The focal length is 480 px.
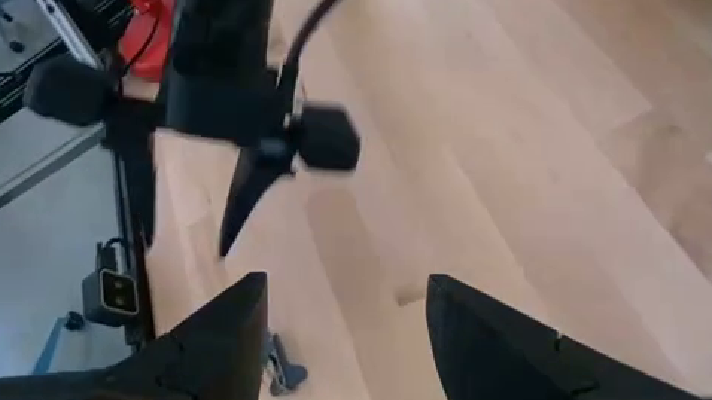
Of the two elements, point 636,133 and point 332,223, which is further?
point 332,223

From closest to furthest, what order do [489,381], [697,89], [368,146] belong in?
1. [489,381]
2. [697,89]
3. [368,146]

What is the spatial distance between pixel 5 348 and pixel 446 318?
7.215 feet

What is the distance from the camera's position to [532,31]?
0.444 metres

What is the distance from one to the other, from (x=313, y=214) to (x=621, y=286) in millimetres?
246

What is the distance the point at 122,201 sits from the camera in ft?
1.782

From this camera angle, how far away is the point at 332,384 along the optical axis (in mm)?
380

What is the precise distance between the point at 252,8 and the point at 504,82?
0.251m

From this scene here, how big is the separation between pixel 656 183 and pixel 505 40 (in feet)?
0.580

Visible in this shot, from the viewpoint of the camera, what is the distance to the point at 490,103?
43.1 cm

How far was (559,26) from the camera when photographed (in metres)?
0.437

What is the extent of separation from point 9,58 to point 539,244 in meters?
3.089

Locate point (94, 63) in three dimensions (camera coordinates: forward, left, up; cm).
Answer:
(63.1, 35.8, 18.8)

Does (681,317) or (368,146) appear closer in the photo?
(681,317)

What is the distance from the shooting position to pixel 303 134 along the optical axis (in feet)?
0.952

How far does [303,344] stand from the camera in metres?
0.401

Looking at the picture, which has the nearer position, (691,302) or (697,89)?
(691,302)

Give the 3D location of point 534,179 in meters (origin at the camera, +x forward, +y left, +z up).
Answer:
(0.391, -0.136, 0.016)

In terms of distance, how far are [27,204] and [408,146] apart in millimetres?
2202

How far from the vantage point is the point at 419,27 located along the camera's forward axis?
0.492 m

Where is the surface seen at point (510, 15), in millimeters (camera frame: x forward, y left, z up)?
(460, -139, 168)

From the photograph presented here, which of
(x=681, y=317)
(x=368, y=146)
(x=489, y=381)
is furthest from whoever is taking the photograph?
(x=368, y=146)

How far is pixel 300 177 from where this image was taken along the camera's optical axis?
1.547ft
